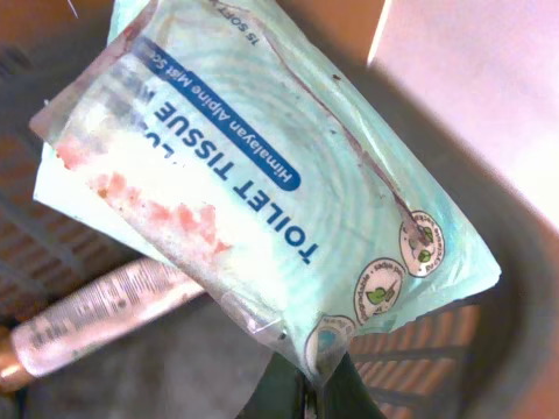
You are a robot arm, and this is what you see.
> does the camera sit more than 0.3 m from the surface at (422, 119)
yes
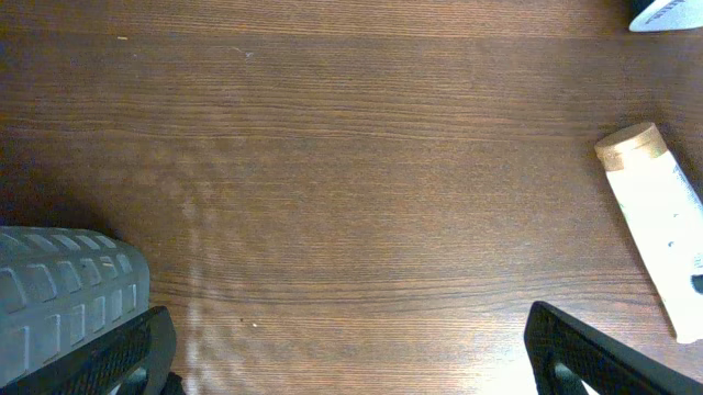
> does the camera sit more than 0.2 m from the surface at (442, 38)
yes
